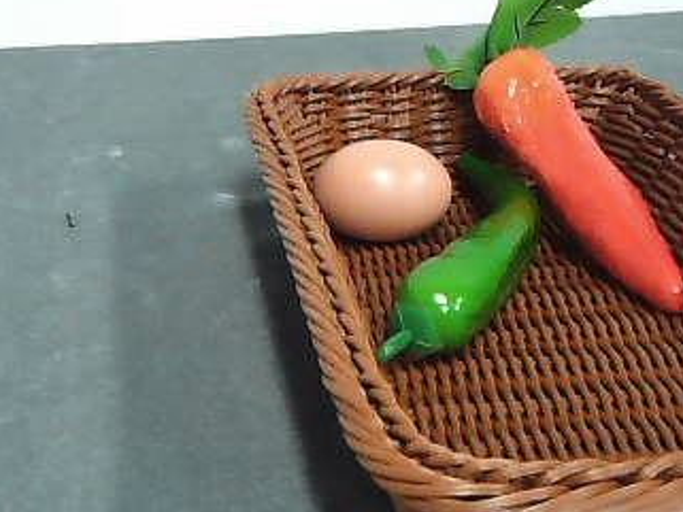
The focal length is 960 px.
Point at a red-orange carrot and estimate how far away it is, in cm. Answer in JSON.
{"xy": [522, 105], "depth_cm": 42.0}
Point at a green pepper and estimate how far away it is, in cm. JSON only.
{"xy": [452, 296], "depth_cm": 33.6}
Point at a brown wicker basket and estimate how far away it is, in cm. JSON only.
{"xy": [607, 438], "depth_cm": 31.8}
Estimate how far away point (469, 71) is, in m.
0.46
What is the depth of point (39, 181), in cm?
51.3
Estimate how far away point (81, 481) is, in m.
0.32
